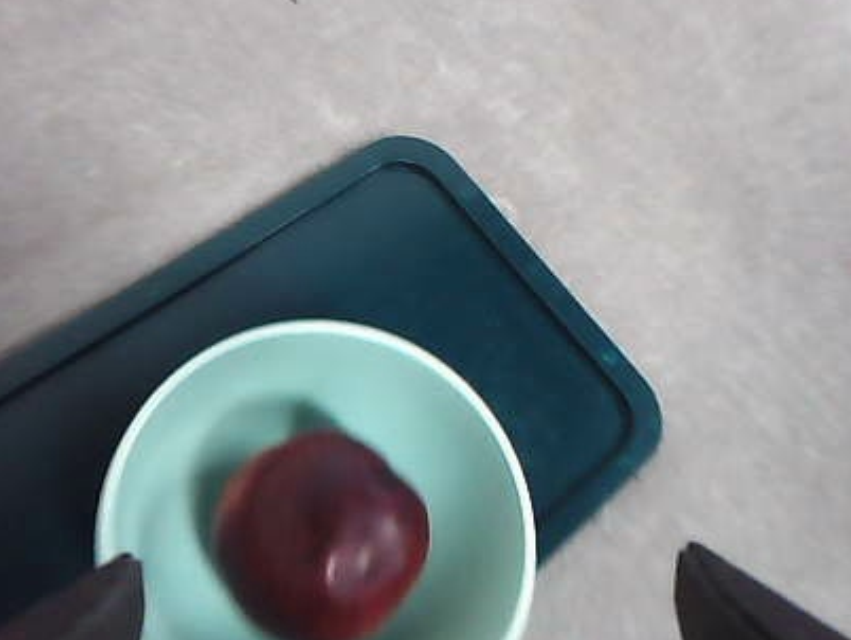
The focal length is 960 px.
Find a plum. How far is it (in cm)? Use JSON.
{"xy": [324, 541], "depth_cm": 26.1}
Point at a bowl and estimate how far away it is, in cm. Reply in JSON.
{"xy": [466, 450], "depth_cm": 30.1}
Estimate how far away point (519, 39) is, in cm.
43.2
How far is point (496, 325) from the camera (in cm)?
36.9
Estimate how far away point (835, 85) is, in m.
0.47
